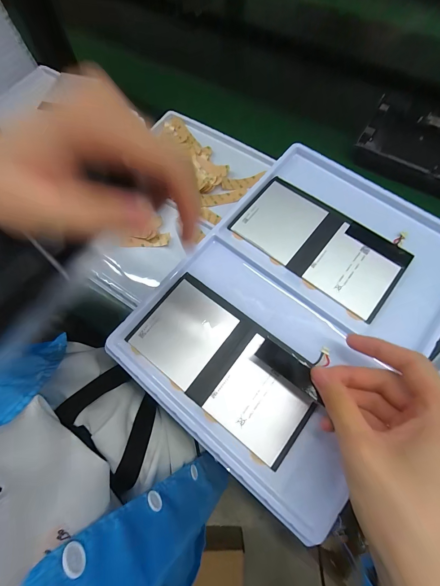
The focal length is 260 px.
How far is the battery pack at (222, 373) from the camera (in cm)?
24.5
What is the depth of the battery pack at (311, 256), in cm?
28.4
